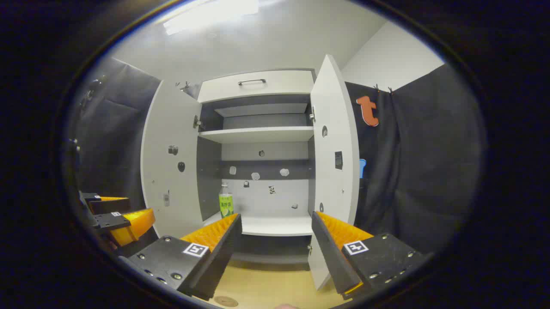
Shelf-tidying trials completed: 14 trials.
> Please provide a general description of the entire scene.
A wide-angle view shows a white cabinet with its doors standing open, revealing mostly empty shelves and a green bottle near the lower left. Black and orange gripper parts bearing square printed markers extend into the foreground. Dark fabric hangs on both sides, and a bright light is visible overhead.
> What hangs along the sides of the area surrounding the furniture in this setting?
Dark, curtain-like fabric hangs along the sides of the area.
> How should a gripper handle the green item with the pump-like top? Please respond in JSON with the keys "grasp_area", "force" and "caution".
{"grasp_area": "the sides of the main body", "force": "gentle but firm", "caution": "keep it upright and avoid pressing the top"}
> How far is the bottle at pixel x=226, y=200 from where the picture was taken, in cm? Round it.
56cm
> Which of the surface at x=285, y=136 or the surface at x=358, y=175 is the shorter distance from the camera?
The surface at x=358, y=175
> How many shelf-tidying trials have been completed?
A total of 14 trials have been completed.
